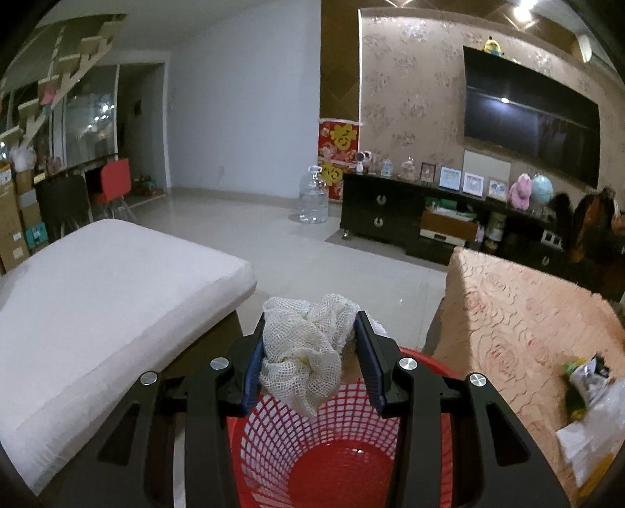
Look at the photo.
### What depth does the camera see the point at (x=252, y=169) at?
2.238 m

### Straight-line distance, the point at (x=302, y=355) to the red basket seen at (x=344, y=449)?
0.287 m

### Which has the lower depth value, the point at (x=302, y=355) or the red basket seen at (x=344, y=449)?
The point at (x=302, y=355)

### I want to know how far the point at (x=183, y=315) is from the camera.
0.325 m

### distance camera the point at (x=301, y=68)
1.572 m

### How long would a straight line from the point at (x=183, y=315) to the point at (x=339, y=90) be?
1.881 m

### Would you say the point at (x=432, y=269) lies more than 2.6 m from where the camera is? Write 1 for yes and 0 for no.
0

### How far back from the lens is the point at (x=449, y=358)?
0.348 m

